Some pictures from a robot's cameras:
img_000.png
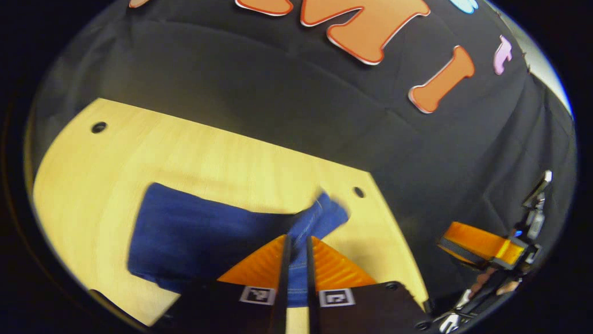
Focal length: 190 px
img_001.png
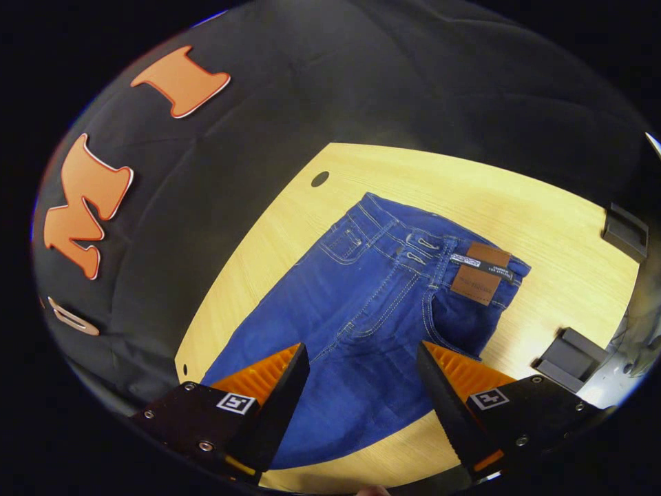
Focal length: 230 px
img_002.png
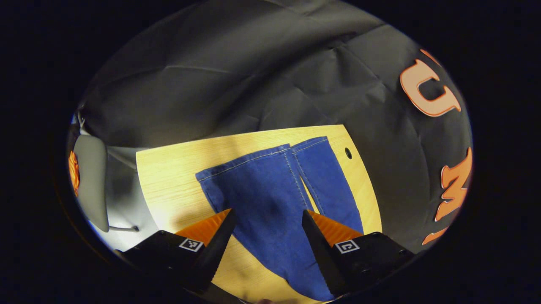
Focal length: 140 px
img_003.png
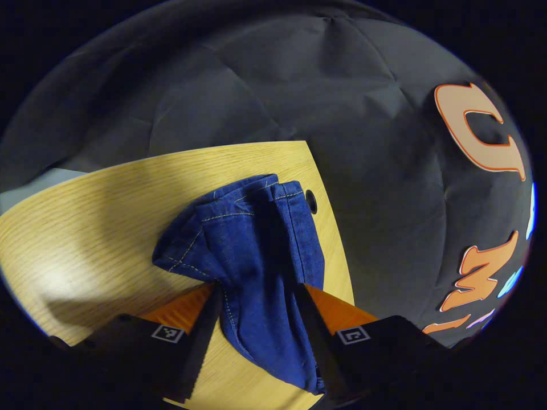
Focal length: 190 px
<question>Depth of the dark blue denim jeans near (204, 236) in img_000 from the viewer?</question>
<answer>261 millimeters</answer>
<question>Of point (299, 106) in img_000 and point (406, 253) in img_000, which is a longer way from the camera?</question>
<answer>point (406, 253) in img_000</answer>
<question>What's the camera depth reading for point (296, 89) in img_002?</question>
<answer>639 millimeters</answer>
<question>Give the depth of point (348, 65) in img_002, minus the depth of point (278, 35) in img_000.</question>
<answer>136 millimeters</answer>
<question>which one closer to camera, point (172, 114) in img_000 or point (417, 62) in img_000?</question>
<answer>point (417, 62) in img_000</answer>
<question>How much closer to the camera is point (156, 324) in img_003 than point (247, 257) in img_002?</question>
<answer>88 millimeters</answer>
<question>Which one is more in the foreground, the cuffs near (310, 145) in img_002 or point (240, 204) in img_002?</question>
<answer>point (240, 204) in img_002</answer>
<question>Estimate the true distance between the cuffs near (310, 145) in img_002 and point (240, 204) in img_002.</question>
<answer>249 millimeters</answer>
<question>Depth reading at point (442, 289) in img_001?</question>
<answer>177 millimeters</answer>
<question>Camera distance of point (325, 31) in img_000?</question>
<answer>277 millimeters</answer>
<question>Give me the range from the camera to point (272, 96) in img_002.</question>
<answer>692 millimeters</answer>
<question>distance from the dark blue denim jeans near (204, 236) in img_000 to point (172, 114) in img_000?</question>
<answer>403 millimeters</answer>
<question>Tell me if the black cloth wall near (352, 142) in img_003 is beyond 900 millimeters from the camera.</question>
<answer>no</answer>
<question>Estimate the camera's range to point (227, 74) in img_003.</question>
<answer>346 millimeters</answer>
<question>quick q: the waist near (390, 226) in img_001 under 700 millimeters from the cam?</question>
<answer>yes</answer>
